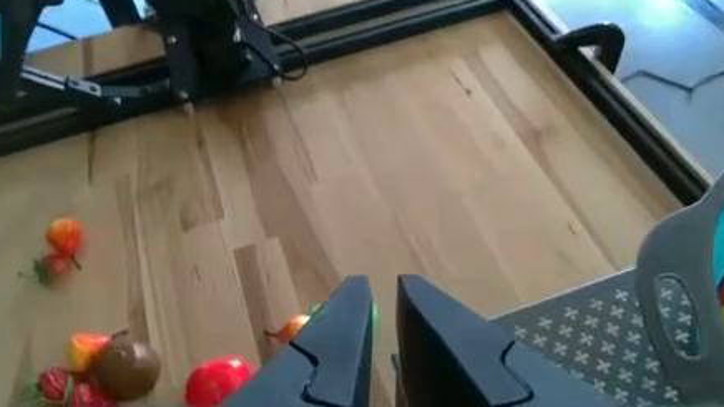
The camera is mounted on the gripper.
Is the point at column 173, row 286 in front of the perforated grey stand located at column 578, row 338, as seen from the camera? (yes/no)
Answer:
no
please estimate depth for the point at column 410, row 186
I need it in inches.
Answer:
21.1 inches
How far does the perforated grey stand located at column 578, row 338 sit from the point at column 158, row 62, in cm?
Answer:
56.5 centimetres
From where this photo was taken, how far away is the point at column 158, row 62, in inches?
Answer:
25.5 inches
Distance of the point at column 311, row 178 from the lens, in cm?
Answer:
54.9 centimetres
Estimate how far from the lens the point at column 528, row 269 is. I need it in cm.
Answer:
47.5 centimetres
